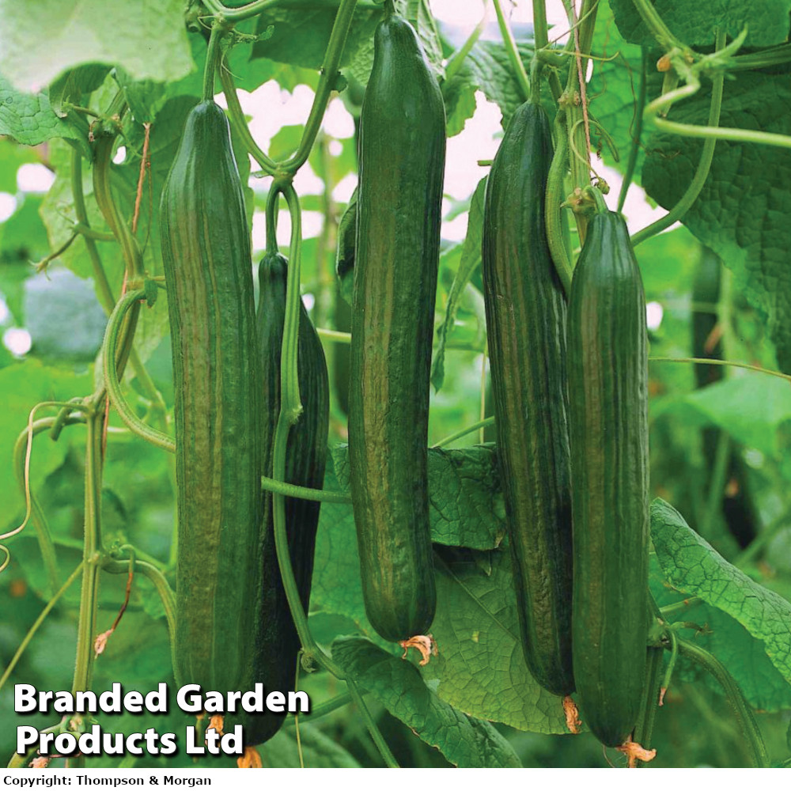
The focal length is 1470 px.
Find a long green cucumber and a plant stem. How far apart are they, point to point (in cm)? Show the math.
Long green cucumber: pixel (396, 331), depth ≈ 73.0 cm
Plant stem: pixel (90, 554), depth ≈ 86.9 cm
Gap in the image plane ≈ 22.0 cm
Depth gap = 86.9 - 73.0 = 13.9 cm
Total distance = √(gap in the image plane² + depth gap²) = √(22.0² + 13.9²) = 26.0 cm
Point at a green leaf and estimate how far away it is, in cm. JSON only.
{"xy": [459, 281], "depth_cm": 93.2}
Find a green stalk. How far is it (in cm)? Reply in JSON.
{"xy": [284, 431], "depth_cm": 78.3}
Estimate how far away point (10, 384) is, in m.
1.18
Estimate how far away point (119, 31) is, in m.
0.68
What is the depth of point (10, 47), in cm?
66.7
